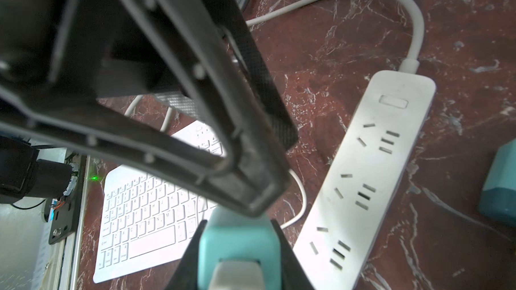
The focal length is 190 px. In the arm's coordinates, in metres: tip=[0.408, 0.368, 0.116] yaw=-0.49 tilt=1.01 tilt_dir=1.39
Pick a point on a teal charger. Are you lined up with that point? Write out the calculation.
Teal charger: at (234, 243)
Going straight down, the gripper lands at: (286, 228)
Offset right in the image: about 0.016 m, ignoring height (the point only appears left of the landing spot because of the viewpoint)
Offset up in the image: about -0.003 m
Image right, in the arm's axes = (cos(yaw), sin(yaw)) = (cos(-0.49), sin(-0.49)) = (0.882, -0.471)
Image up, in the arm's axes = (-sin(yaw), cos(yaw)) = (0.471, 0.882)
Move = offset right * image right + offset up * image up = 0.016 * (0.882, -0.471) + (-0.003) * (0.471, 0.882) = (0.013, -0.010) m
New position = tip + move = (0.408, 0.368) + (0.013, -0.010) = (0.421, 0.358) m
Length of the move = sqrt(0.013^2 + (-0.010)^2) = 0.016 m
Lined up (within 0.02 m)? 0.016 < 0.02, so yes
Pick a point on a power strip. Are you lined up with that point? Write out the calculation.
Power strip: at (362, 176)
Going straight down, the gripper lands at: (286, 228)
Offset right in the image: about 0.067 m
Offset up in the image: about 0.032 m
Image right, in the arm's axes = (cos(yaw), sin(yaw)) = (cos(-0.49), sin(-0.49)) = (0.882, -0.471)
Image up, in the arm's axes = (-sin(yaw), cos(yaw)) = (0.471, 0.882)
Move = offset right * image right + offset up * image up = 0.067 * (0.882, -0.471) + 0.032 * (0.471, 0.882) = (0.074, -0.003) m
New position = tip + move = (0.408, 0.368) + (0.074, -0.003) = (0.482, 0.365) m
Length of the move = sqrt(0.074^2 + (-0.003)^2) = 0.074 m
Lined up (within 0.02 m)? 0.074 >= 0.02, so no
